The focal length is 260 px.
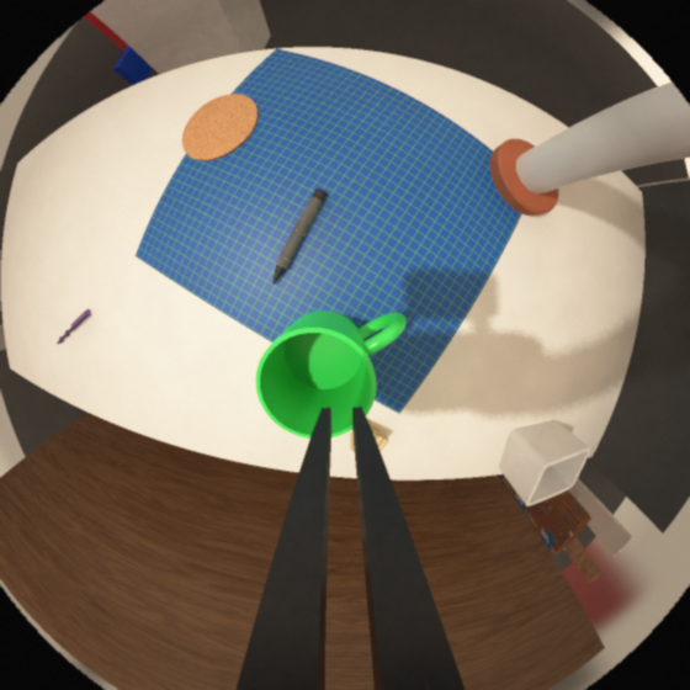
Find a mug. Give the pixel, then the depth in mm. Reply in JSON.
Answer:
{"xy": [322, 370], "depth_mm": 248}

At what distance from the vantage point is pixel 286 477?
22.83 inches

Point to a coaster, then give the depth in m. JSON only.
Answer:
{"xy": [219, 127], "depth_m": 0.183}

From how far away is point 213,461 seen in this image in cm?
57.6

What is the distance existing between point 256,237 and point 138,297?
16.1 cm

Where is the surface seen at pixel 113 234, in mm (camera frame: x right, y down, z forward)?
(-281, -134, 208)

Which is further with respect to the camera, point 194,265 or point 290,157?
point 194,265

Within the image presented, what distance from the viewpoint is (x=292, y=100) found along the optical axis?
181 millimetres

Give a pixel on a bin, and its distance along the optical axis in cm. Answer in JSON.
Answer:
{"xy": [539, 454], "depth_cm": 22.1}

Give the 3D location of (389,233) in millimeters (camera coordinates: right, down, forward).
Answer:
(41, -102, 221)

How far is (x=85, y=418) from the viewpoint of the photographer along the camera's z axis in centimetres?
53.9

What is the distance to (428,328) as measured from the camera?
0.243m

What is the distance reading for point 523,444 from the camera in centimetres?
24.9

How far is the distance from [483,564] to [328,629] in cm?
32.6

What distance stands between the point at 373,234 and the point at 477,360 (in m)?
0.166

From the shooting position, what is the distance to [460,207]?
0.701ft

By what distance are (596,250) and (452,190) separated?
0.238m

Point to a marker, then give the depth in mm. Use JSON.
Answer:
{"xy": [298, 232], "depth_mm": 209}

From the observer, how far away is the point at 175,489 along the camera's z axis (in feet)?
1.460

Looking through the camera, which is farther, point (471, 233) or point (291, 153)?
point (471, 233)

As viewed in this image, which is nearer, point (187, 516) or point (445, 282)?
point (445, 282)
